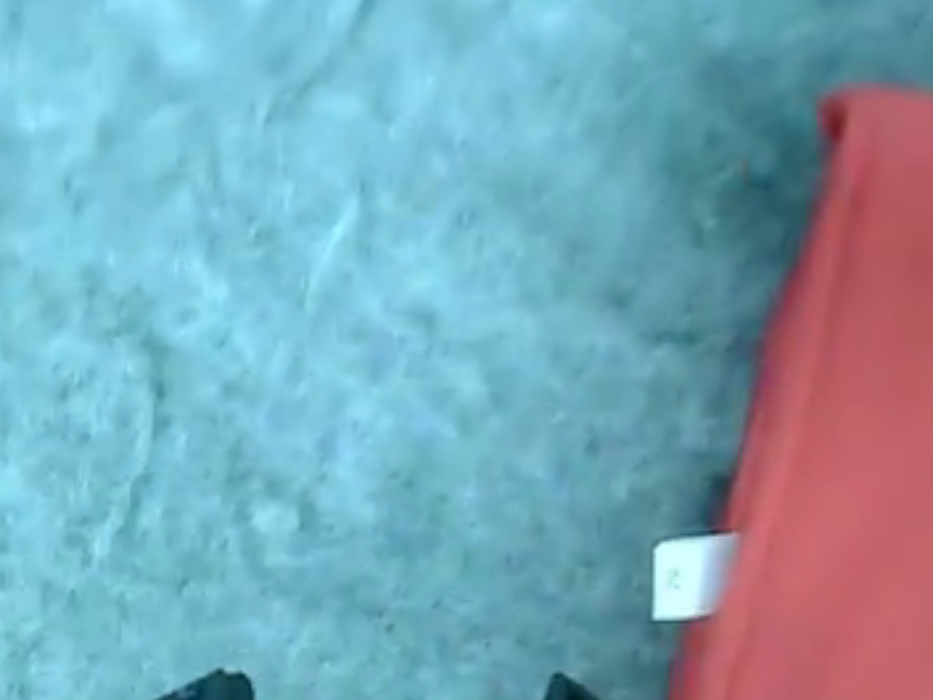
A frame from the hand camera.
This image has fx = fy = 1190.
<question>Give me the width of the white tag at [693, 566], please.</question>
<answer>Looks like 13 millimeters.</answer>
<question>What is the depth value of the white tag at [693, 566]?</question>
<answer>Approximately 219 millimeters.</answer>
